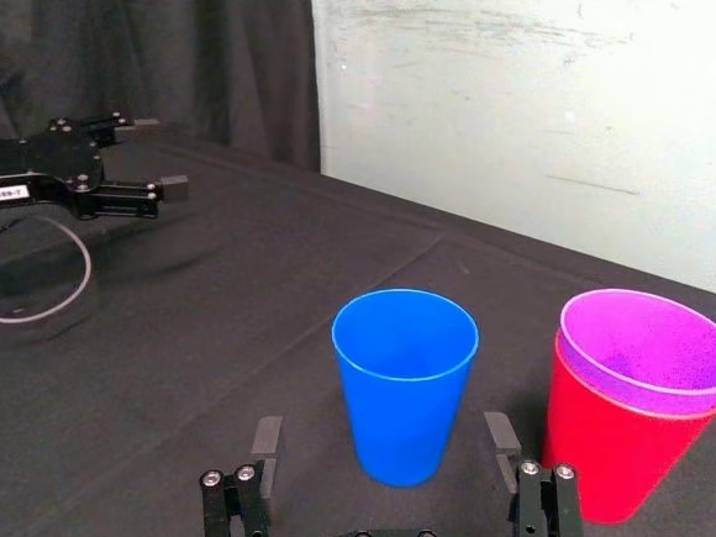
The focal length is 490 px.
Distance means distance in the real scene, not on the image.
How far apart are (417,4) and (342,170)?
1.096 feet

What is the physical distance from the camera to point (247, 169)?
2.054 ft

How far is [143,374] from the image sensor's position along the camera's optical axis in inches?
12.06

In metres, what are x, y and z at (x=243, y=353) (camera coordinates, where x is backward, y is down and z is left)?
(-0.324, 0.057, 0.077)

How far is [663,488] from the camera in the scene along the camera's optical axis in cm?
23.6

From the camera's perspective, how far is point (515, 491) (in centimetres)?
14.7

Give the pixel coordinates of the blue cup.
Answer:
(405, 378)

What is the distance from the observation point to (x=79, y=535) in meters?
0.216

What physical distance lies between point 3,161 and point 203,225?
19.3cm

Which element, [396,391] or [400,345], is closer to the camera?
[396,391]

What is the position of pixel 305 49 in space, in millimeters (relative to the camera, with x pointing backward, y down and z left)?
(-854, -381, 92)

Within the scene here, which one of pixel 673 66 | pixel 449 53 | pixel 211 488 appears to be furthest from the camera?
pixel 449 53

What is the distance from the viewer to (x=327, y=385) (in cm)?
29.7

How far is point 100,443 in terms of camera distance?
0.260m

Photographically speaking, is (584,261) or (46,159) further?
(584,261)

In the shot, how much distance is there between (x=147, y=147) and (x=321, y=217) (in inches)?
14.21

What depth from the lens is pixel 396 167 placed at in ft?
2.914

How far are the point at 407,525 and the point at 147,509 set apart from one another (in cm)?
12.4
